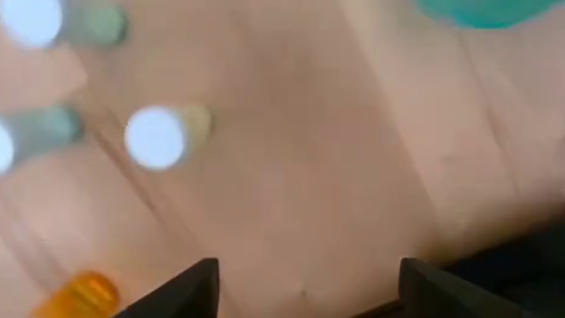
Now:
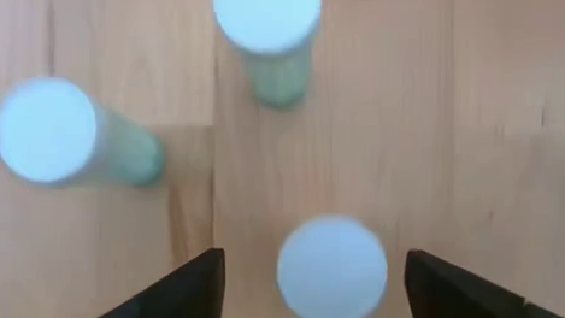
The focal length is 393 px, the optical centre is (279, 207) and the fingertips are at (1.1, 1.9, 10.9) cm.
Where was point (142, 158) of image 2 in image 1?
[60, 125]
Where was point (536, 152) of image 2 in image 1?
out of view
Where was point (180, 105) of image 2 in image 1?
[64, 80]
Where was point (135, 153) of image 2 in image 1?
[52, 125]
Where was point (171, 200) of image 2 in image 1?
[98, 139]
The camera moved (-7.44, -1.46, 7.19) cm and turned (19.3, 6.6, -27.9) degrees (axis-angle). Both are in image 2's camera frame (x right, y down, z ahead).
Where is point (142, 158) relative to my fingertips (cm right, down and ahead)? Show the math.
Match in image 1: (60, 125)
Lens distortion: small
Without the rotation = (60, 125) rotated by (-19.3, -6.6, 27.9) degrees = (47, 148)
Parallax in x = 47 - 142 = -95 px
Pixels from centre = 47 - 279 = -232 px
Depth = (focal length · move right - pixels from centre · move ahead) / parallax = (393 · (-7.44) - (-232) · 7.19) / (-95) = (-2923.92 - (-1668.08)) / (-95) = -1255.84 / (-95) = 13.2 cm
Right of the camera = (x - centre x) · depth / focal length = (142 - 279) · 13.2 / 393 = -4.6 cm
Down from the camera = (y - centre y) · depth / focal length = (158 - 207) · 13.2 / 393 = -1.6 cm
Offset = (right, down, depth) - fingertips = (-4.6, -1.6, 13.2) - (1.1, 1.9, 10.9) = (-5.7, -3.5, 2.3) cm
Between the fingers? no
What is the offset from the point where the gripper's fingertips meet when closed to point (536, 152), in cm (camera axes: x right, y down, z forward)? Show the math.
Match in image 1: out of view, so can't triangulate
Depth ≈ 14.7 cm
Right of the camera = (x - centre x) · depth / focal length = (536 - 279) · 14.7 / 393 = 9.6 cm
Down from the camera = (y - centre y) · depth / focal length = (152 - 207) · 14.7 / 393 = -2.1 cm
Offset = (right, down, depth) - fingertips = (9.6, -2.1, 14.7) - (1.1, 1.9, 10.9) = (8.5, -4.0, 3.8) cm
Between the fingers? no
